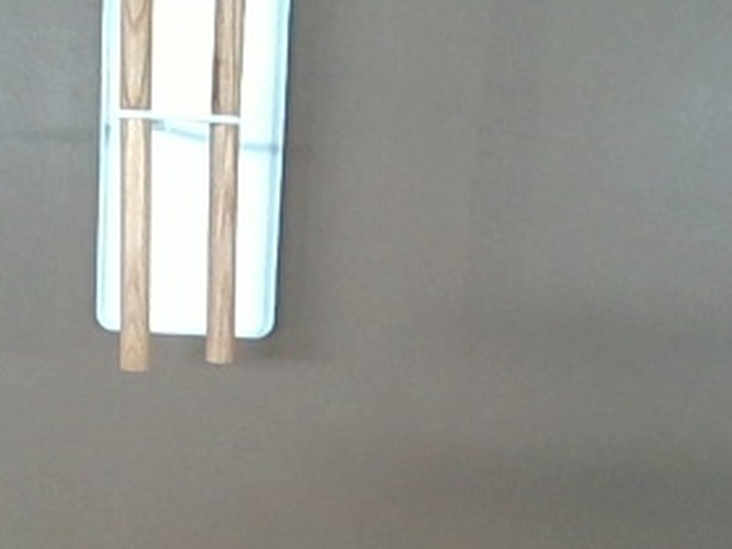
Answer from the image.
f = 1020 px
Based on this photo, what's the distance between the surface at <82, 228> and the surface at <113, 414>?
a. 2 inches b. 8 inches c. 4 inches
c. 4 inches
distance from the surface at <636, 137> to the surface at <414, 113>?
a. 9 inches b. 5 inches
b. 5 inches
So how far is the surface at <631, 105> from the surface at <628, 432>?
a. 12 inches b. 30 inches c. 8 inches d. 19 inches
c. 8 inches
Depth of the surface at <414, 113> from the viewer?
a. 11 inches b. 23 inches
b. 23 inches
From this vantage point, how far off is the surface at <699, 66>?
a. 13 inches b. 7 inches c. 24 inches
c. 24 inches
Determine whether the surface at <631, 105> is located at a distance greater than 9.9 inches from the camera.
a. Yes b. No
a. Yes
